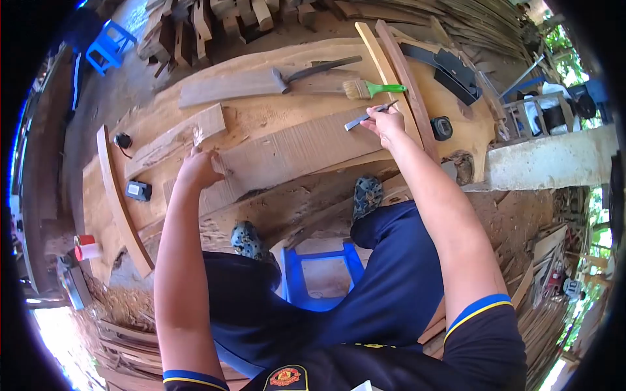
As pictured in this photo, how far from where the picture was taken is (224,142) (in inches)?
18.19

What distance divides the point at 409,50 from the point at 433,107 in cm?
24.6

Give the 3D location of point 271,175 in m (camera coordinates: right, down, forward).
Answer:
(-0.104, -0.060, 0.454)

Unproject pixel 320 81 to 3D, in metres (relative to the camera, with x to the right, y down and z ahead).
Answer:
(0.011, -0.335, 0.483)

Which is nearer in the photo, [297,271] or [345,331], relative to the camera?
[345,331]

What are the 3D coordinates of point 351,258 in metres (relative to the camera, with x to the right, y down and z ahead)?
(0.150, 0.242, 0.831)

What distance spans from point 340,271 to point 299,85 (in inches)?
33.62

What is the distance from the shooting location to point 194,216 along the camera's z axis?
0.939 ft

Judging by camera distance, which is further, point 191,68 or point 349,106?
point 191,68

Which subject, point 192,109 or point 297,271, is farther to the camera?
point 297,271

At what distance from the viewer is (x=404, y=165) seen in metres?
0.345

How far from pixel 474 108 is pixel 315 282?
1.108 meters

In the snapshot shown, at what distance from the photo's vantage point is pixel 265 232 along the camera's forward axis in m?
0.739

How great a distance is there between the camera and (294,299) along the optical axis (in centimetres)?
57.2

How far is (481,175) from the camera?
54.8 cm

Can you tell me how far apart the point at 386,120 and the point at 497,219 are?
68.51 inches

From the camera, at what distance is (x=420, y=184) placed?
30.6cm

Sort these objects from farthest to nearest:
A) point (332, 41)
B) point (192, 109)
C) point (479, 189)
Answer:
point (479, 189) → point (332, 41) → point (192, 109)

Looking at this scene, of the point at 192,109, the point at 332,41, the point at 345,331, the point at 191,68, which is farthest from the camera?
the point at 191,68

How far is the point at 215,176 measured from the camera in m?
0.381

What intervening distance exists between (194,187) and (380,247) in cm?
38.7

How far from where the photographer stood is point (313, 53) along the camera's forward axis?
49.1 cm

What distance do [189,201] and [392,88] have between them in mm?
577
